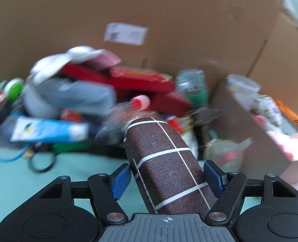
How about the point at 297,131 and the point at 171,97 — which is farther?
the point at 297,131

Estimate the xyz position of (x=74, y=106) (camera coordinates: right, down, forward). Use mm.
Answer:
(-119, -24, 261)

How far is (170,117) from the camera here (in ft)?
1.078

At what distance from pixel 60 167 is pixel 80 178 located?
0.129ft

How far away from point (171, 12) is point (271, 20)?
12.90 inches

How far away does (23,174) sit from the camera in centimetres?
21.1

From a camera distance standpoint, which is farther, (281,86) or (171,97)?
(281,86)

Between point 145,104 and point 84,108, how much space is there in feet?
0.327

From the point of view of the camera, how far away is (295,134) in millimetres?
400

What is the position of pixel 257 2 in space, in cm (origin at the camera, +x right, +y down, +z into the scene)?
(28.3, -32.8, 32.1)

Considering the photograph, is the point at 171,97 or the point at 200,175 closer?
the point at 200,175

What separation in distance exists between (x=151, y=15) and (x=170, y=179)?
13.08 inches

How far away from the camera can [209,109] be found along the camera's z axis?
36.5 cm

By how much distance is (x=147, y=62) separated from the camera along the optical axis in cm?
39.3

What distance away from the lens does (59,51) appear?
32.4 centimetres

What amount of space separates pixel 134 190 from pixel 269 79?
0.580 metres

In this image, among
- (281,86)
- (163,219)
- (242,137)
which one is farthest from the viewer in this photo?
(281,86)

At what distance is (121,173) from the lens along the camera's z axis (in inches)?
4.88

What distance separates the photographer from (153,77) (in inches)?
11.32

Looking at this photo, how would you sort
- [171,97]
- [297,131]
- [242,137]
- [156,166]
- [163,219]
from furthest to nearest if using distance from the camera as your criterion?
[297,131], [242,137], [171,97], [156,166], [163,219]

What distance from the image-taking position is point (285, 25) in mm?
375

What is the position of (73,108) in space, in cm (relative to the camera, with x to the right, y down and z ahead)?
(-12.3, -2.0, 26.5)

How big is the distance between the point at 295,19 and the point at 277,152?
1.643 ft
